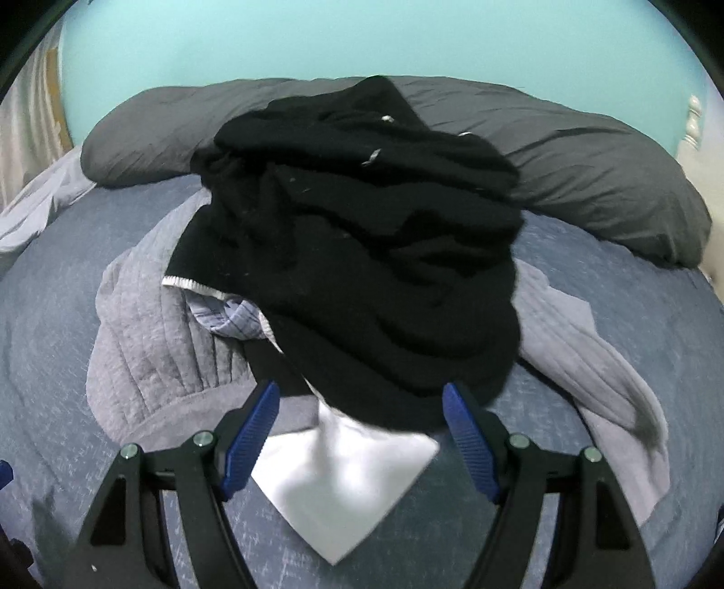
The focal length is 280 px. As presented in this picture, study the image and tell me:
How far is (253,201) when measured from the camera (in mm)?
154

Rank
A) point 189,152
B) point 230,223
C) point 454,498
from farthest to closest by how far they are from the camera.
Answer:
point 189,152, point 230,223, point 454,498

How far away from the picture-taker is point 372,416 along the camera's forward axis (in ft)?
0.476

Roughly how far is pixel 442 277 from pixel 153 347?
0.192 metres

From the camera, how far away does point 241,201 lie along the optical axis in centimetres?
15.2

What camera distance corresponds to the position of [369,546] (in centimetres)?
11.4

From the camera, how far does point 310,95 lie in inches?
14.72

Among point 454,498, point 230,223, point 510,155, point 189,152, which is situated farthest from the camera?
point 189,152

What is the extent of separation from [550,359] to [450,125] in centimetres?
38.6

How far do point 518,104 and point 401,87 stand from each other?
0.736ft

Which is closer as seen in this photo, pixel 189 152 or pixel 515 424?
pixel 515 424

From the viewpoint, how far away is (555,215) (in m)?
0.386

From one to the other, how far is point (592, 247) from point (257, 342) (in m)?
0.483

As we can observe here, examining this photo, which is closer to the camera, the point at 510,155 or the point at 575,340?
the point at 575,340

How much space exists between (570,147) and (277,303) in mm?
527

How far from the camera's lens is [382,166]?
0.143 m

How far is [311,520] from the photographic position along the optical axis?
123 millimetres

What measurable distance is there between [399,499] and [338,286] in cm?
12.6

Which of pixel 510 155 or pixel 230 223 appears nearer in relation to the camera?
pixel 230 223

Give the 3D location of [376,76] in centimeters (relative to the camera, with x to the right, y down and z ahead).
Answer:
(2.6, -39.6, 34.4)

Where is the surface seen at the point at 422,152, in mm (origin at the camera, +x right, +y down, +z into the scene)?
(37, -98, 147)

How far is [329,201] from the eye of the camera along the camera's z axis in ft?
0.478

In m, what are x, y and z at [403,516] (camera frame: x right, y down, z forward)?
(0.024, 0.117, 0.127)
